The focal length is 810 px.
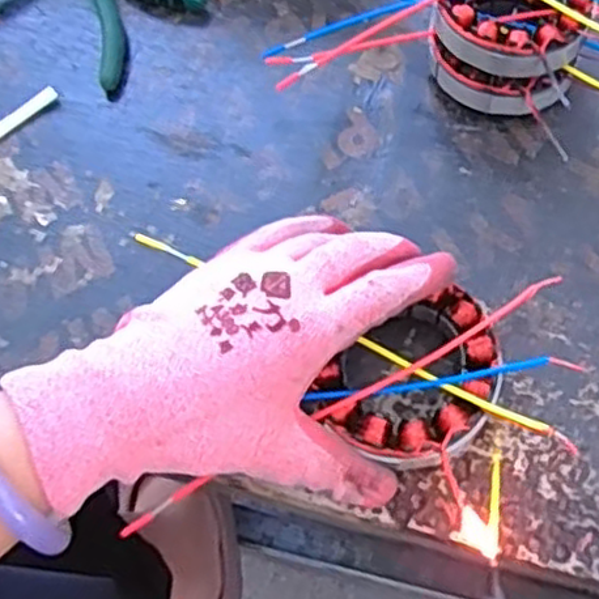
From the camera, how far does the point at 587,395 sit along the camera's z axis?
0.38m

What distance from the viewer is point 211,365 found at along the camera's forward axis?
0.32 metres

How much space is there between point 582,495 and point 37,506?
0.22 meters

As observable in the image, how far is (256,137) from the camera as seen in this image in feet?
1.50

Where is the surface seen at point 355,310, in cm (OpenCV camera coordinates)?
(2.4, 0.4, 33.7)

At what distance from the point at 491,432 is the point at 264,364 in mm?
122

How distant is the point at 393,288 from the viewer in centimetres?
34.6

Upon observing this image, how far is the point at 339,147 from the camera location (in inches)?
17.66

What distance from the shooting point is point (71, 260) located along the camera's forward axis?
0.43 meters

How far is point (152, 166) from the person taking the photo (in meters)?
0.45

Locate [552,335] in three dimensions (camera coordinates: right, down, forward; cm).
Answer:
(12.5, 1.8, 39.5)

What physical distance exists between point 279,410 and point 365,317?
4.9cm

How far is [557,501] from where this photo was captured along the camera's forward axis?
36.5 centimetres

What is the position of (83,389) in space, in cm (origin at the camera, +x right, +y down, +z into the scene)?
(-7.4, 2.9, 31.4)

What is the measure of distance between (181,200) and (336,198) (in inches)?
3.23

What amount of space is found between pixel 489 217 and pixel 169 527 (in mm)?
375

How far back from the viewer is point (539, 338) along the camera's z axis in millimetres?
395
